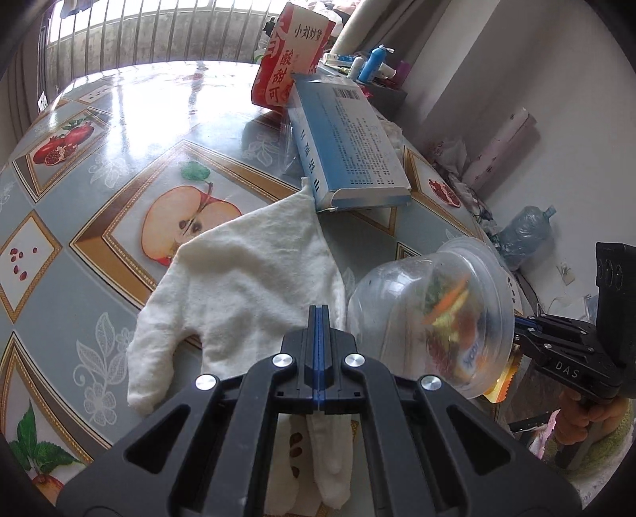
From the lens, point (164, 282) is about 10.5 cm away.
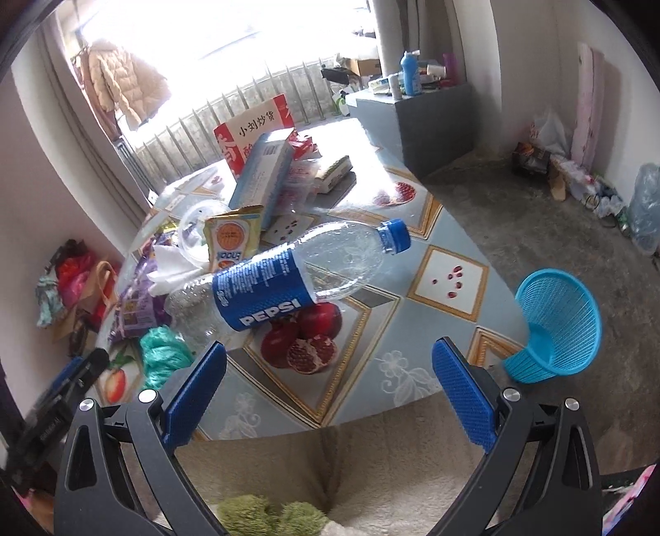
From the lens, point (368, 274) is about 21.9 cm away.
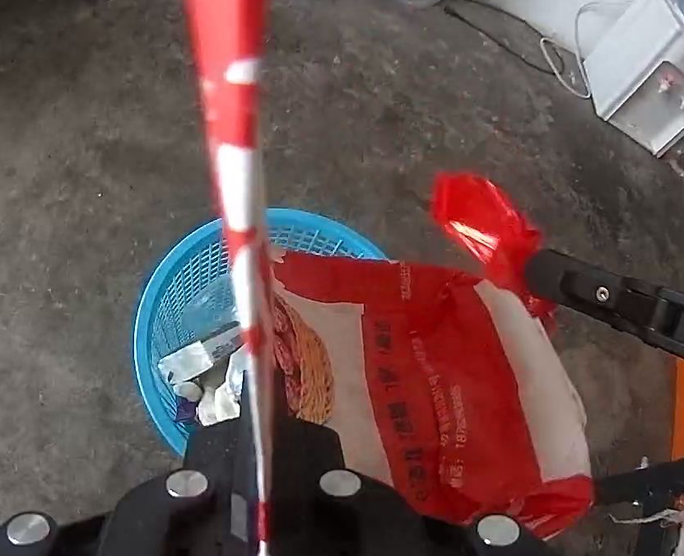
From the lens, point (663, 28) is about 93.5 cm away.
